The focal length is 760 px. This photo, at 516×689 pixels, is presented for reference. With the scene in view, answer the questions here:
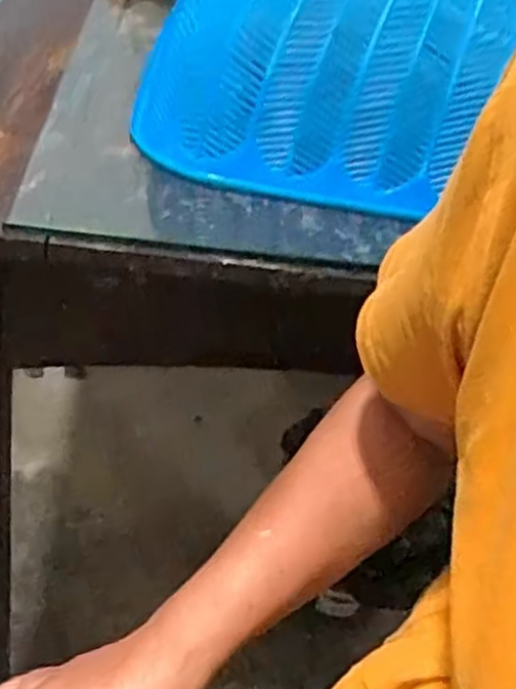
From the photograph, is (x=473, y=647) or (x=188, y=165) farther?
(x=188, y=165)

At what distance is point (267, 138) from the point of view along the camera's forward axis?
513mm

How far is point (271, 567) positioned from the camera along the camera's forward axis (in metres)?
0.423

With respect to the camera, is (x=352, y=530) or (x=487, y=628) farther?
(x=352, y=530)

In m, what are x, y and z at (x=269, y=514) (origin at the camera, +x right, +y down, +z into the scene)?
(0.006, 0.098, 0.439)

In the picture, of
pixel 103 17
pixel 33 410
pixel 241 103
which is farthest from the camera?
pixel 33 410

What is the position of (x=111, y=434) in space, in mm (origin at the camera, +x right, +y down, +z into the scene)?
(-266, 163, 1345)

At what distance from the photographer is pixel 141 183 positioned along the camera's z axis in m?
0.518

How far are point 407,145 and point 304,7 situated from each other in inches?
4.33

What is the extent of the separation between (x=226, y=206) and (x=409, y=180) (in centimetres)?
12.4

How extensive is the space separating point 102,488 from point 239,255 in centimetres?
97.4

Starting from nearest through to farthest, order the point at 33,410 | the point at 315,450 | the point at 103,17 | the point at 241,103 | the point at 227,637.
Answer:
the point at 227,637 → the point at 315,450 → the point at 241,103 → the point at 103,17 → the point at 33,410

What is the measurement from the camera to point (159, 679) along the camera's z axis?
1.291 feet

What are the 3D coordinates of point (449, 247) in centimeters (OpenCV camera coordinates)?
(6.9, -3.5, 28.9)

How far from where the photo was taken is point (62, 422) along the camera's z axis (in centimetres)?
131.3

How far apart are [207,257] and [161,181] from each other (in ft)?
0.289

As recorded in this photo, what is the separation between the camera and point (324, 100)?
49.7cm

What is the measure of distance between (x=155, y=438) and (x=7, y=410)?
76.9 cm

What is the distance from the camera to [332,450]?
44.9cm

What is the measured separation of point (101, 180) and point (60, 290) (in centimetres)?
7.9

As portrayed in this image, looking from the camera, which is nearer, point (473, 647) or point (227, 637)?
point (473, 647)

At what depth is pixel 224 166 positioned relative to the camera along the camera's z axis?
1.726ft

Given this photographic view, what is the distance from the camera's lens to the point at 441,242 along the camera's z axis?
29.7 cm
